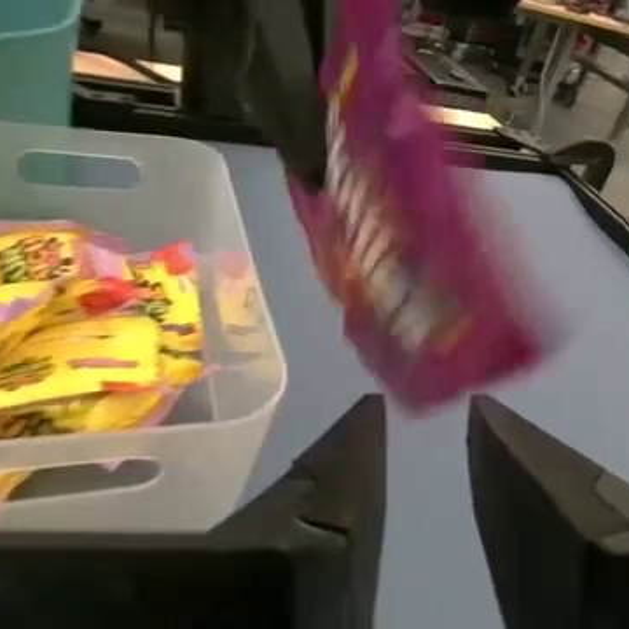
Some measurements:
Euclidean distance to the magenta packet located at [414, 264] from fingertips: 0.03 meters.
